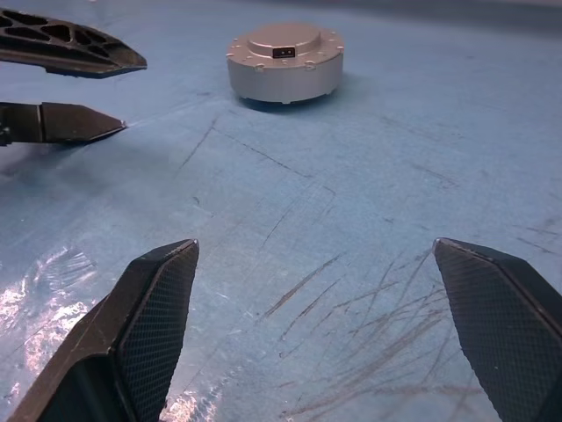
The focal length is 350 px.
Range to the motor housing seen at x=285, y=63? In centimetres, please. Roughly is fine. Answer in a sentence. In this image, the depth of the motor housing seen at x=285, y=63 is roughly 25 centimetres.
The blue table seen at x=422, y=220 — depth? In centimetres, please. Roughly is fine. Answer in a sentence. The camera is separated from the blue table seen at x=422, y=220 by 18 centimetres.
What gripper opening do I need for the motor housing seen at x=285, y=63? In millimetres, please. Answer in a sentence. The width of the motor housing seen at x=285, y=63 is 88 millimetres.
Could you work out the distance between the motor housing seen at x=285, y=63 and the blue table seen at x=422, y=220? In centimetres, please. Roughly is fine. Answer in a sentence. distance from the motor housing seen at x=285, y=63 to the blue table seen at x=422, y=220 is roughly 15 centimetres
